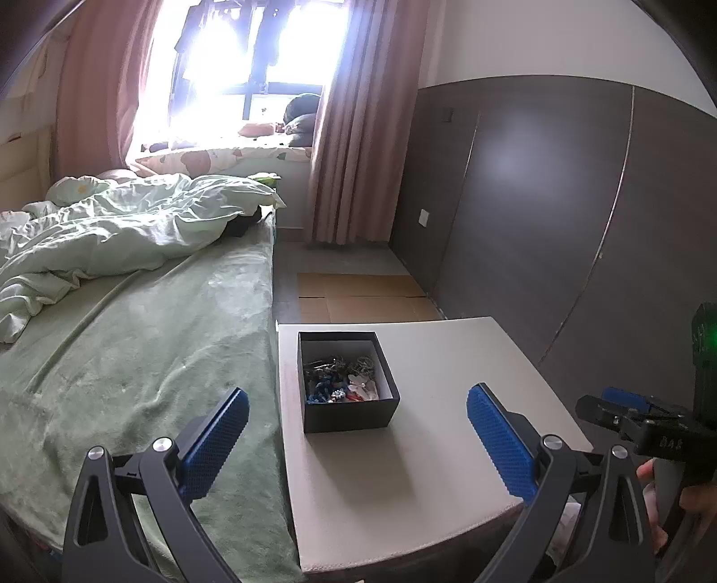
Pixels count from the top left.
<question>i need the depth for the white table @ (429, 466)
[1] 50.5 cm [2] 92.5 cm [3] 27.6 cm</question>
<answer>[3] 27.6 cm</answer>
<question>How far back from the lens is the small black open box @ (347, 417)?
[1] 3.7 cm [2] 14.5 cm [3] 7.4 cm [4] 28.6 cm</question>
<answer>[4] 28.6 cm</answer>
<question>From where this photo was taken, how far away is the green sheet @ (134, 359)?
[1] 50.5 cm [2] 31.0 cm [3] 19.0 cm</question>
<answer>[2] 31.0 cm</answer>
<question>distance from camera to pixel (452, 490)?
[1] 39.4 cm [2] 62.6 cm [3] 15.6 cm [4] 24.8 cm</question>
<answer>[4] 24.8 cm</answer>
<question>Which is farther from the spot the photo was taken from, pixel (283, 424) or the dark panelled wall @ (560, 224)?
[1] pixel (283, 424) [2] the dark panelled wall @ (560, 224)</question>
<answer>[2] the dark panelled wall @ (560, 224)</answer>
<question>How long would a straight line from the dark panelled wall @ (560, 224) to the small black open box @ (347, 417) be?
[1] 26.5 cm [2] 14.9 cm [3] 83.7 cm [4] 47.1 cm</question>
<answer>[3] 83.7 cm</answer>
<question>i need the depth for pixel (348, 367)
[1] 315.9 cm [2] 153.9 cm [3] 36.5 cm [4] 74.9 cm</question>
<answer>[3] 36.5 cm</answer>
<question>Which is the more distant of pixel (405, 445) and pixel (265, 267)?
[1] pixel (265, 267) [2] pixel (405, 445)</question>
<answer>[1] pixel (265, 267)</answer>
